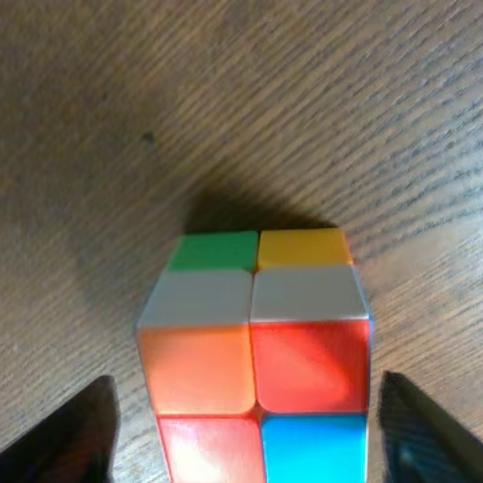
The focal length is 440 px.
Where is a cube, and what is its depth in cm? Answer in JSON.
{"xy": [314, 444], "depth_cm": 9.7}
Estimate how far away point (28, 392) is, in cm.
17.2
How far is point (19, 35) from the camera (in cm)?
11.9
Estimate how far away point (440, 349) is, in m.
0.146
